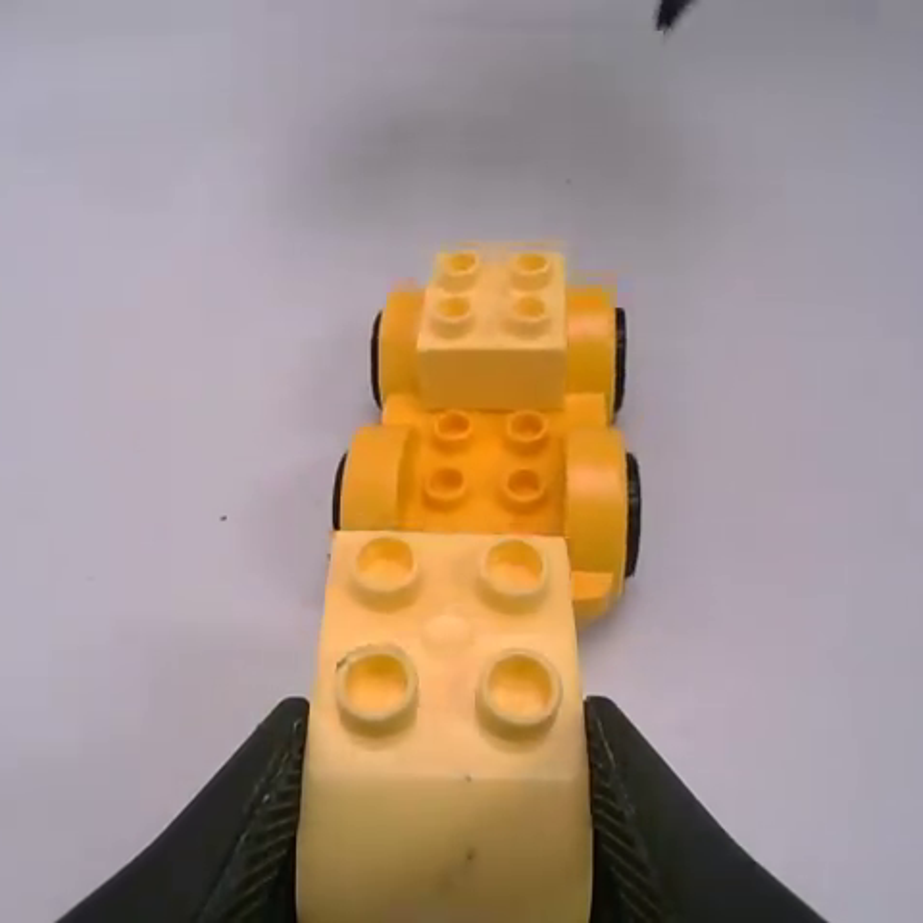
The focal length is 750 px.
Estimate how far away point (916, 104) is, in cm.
28.6
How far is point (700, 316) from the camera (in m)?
0.219
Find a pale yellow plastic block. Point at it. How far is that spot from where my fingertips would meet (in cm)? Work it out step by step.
Where the fingertips would meet: pixel (437, 741), depth ~ 9.5 cm
Pale yellow plastic block: pixel (445, 783), depth ~ 8.1 cm
Ahead = object depth - fingertip depth = 8.1 - 9.5 = -1.4 cm
Right of the fingertips ~ 0.1 cm
Down from the fingertips ~ 0.0 cm
Straight-line distance = sqrt(ahead**2 + right**2 + down**2) = sqrt((-1.4)**2 + 0.1**2 + 0.0**2) = 1.4 cm
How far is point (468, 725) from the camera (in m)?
0.085
